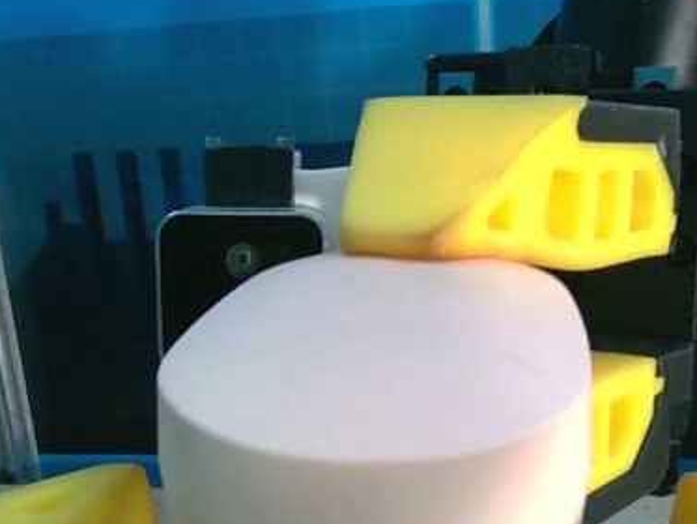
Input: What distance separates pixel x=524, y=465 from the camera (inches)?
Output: The depth is 2.6 inches.
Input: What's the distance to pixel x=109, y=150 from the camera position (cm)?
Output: Somewhere near 68.9 centimeters.
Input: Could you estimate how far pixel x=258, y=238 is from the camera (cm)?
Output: Somewhere near 18.3 centimeters.
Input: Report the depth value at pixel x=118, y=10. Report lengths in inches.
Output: Roughly 25.8 inches from the viewpoint.
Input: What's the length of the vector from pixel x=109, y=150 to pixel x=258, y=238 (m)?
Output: roughly 0.553 meters
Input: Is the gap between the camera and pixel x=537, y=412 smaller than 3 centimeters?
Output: nope
